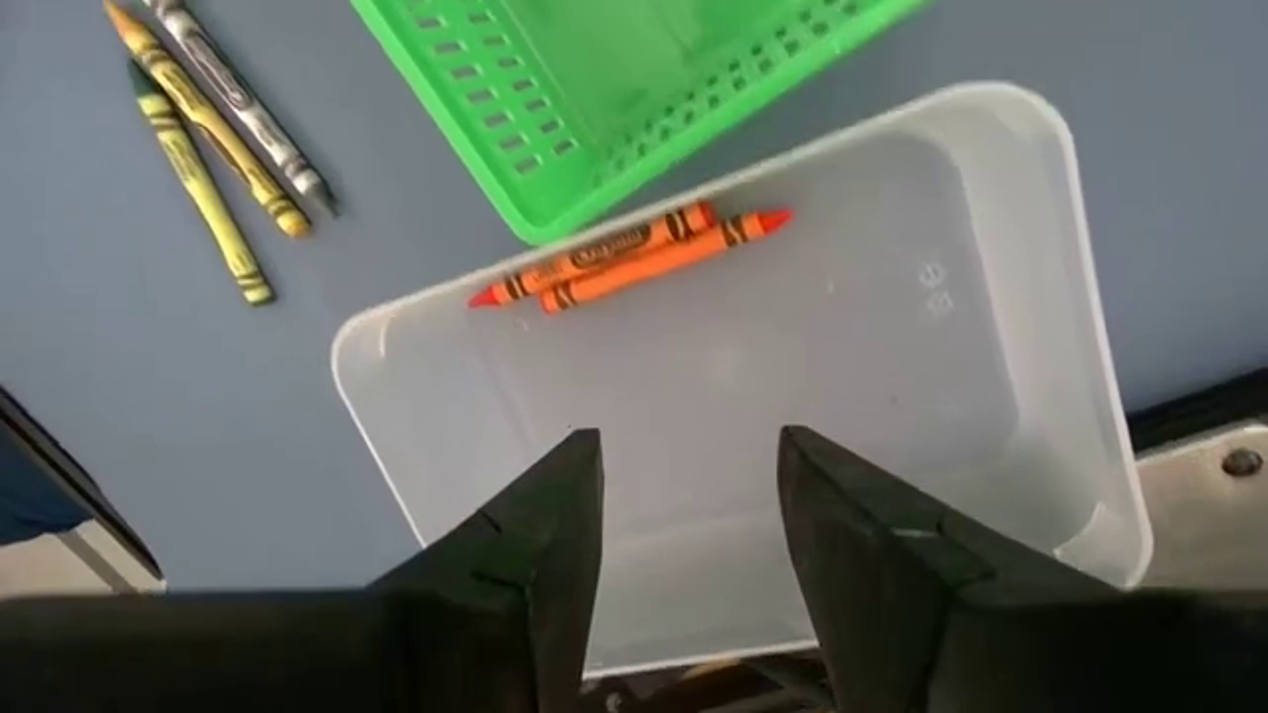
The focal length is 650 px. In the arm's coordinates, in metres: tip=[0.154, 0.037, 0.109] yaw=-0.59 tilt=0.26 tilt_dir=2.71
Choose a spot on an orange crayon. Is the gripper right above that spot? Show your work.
Orange crayon: at (745, 228)
Spot straight below the gripper: (751, 282)
Gap right in the image ≈ -0.002 m
Gap up in the image ≈ 0.018 m
Image right, in the arm's axes = (cos(yaw), sin(yaw)) = (cos(-0.59), sin(-0.59)) = (0.831, -0.556)
Image up, in the arm's axes = (-sin(yaw), cos(yaw)) = (0.556, 0.831)
Move = gap right × image right + gap up × image up = -0.002 × (0.831, -0.556) + 0.018 × (0.556, 0.831) = (0.008, 0.016) m
New position = tip + move = (0.154, 0.037) + (0.008, 0.016) = (0.162, 0.053) m
Length of the move = √(0.008² + 0.016²) = 0.018 m
Lined up (within 0.02 m)? 0.018 < 0.02, so yes
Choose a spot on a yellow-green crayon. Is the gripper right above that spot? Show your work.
Yellow-green crayon: at (173, 139)
Spot straight below the gripper: (751, 282)
Gap right in the image ≈ -0.202 m
Gap up in the image ≈ 0.041 m
Image right, in the arm's axes = (cos(yaw), sin(yaw)) = (cos(-0.59), sin(-0.59)) = (0.831, -0.556)
Image up, in the arm's axes = (-sin(yaw), cos(yaw)) = (0.556, 0.831)
Move = gap right × image right + gap up × image up = -0.202 × (0.831, -0.556) + 0.041 × (0.556, 0.831) = (-0.145, 0.146) m
New position = tip + move = (0.154, 0.037) + (-0.145, 0.146) = (0.009, 0.183) m
Length of the move = √((-0.145)² + 0.146²) = 0.206 m
Lined up (within 0.02 m)? 0.206 ≥ 0.02, so no
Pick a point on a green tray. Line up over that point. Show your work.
Green tray: at (579, 90)
Spot straight below the gripper: (751, 282)
Gap right in the image ≈ -0.056 m
Gap up in the image ≈ 0.057 m
Image right, in the arm's axes = (cos(yaw), sin(yaw)) = (cos(-0.59), sin(-0.59)) = (0.831, -0.556)
Image up, in the arm's axes = (-sin(yaw), cos(yaw)) = (0.556, 0.831)
Move = gap right × image right + gap up × image up = -0.056 × (0.831, -0.556) + 0.057 × (0.556, 0.831) = (-0.015, 0.079) m
New position = tip + move = (0.154, 0.037) + (-0.015, 0.079) = (0.139, 0.116) m
Length of the move = √((-0.015)² + 0.079²) = 0.080 m
Already lined up (within 0.02 m)? 0.080 ≥ 0.02, so no
